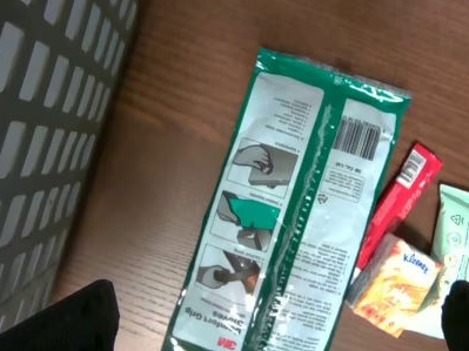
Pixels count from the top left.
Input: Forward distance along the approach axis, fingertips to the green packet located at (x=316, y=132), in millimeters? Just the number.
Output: 234
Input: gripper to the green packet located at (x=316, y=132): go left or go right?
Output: right
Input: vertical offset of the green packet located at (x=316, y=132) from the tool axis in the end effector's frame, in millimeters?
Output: 45 down
